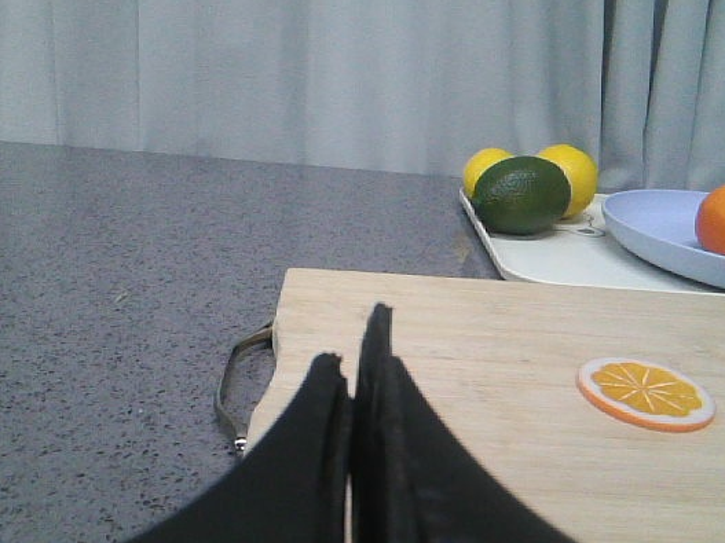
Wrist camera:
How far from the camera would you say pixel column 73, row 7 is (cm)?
69.6
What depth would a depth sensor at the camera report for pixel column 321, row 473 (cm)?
8.1
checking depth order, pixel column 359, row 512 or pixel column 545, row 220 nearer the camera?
pixel column 359, row 512
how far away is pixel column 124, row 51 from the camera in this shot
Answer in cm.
71.4
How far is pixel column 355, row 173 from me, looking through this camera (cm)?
75.4
